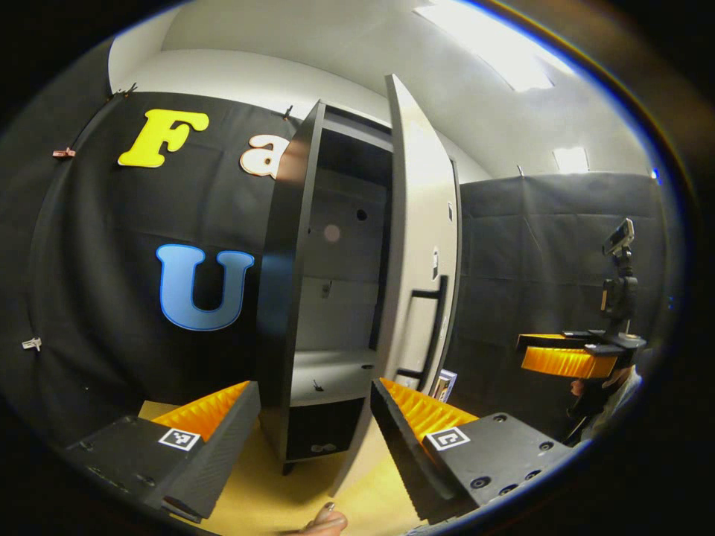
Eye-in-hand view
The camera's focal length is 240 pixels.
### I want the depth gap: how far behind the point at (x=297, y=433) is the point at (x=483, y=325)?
The front-to-back separation from the point at (x=297, y=433) back to the point at (x=483, y=325) is 72.5 cm.

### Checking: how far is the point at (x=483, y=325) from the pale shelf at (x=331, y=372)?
The actual distance between the point at (x=483, y=325) and the pale shelf at (x=331, y=372) is close to 102.3 cm.

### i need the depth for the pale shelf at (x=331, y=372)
The camera is separated from the pale shelf at (x=331, y=372) by 50.1 cm.

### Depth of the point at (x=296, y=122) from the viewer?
From where the picture was taken, the point at (x=296, y=122) is about 83.8 cm away.

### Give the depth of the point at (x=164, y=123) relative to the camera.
The z-distance from the camera to the point at (x=164, y=123) is 48.0 cm.

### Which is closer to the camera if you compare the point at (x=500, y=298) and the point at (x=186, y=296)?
Between the point at (x=500, y=298) and the point at (x=186, y=296), the one closer to the camera is the point at (x=186, y=296).

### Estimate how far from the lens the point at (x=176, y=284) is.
The point at (x=176, y=284) is at a depth of 55.5 cm.

